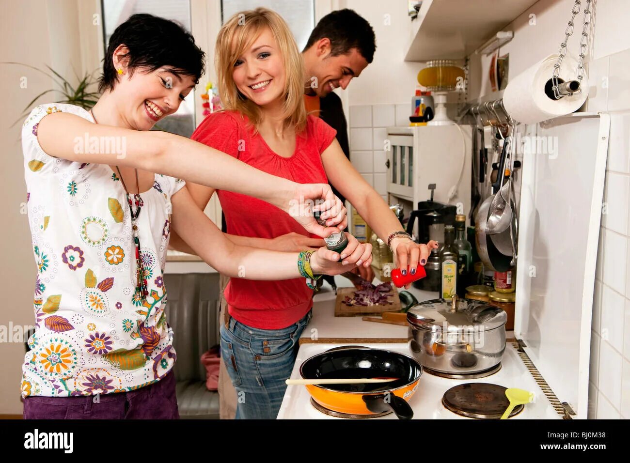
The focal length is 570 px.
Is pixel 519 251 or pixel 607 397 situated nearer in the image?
pixel 607 397

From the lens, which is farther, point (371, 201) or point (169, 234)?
point (371, 201)

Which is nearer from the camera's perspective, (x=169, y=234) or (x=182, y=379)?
(x=169, y=234)

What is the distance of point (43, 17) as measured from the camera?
2.66 meters

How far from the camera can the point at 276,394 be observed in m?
1.40

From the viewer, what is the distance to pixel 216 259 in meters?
1.26

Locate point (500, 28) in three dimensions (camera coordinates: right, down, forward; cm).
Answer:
(58, -64, 179)

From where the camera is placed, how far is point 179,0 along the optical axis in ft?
9.84

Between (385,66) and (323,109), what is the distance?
0.72m

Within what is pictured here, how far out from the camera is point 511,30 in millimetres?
1687

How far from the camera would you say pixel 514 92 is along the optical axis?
3.63ft

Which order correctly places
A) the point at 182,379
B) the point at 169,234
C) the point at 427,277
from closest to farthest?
the point at 169,234 < the point at 427,277 < the point at 182,379

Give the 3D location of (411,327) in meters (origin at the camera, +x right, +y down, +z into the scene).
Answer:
(0.21, 0.21, 1.24)

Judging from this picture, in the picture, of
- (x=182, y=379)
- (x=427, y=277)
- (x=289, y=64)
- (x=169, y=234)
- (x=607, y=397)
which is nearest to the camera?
(x=607, y=397)

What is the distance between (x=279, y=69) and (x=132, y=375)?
0.77 m

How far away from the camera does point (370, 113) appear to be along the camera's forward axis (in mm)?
2830

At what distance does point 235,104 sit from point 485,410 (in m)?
0.88

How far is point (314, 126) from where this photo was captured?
1497 millimetres

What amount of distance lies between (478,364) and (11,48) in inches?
100

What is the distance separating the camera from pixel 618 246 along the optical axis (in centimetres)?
90

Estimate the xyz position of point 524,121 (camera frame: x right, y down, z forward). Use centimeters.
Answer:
(40, -21, 111)

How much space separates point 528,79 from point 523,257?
1.47 feet

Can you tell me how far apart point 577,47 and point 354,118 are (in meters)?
1.78
